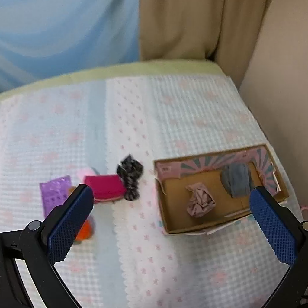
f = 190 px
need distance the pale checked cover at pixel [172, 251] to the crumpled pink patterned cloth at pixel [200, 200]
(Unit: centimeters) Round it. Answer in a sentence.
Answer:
The straight-line distance between the pale checked cover at pixel [172, 251] and the crumpled pink patterned cloth at pixel [200, 200] is 14 cm.
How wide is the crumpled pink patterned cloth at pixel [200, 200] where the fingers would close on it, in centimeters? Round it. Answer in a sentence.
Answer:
To fit around the crumpled pink patterned cloth at pixel [200, 200], the fingers should spread 6 cm.
